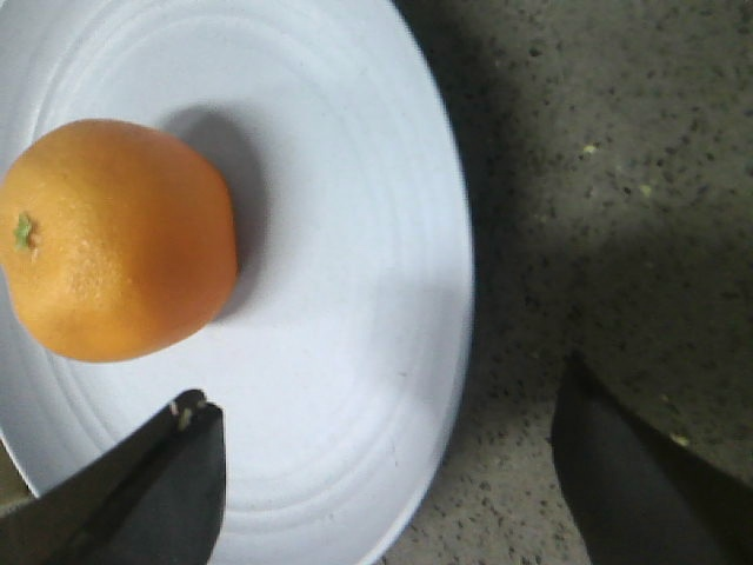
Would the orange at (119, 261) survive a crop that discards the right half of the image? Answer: yes
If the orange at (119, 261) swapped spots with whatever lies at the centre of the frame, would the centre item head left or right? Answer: left
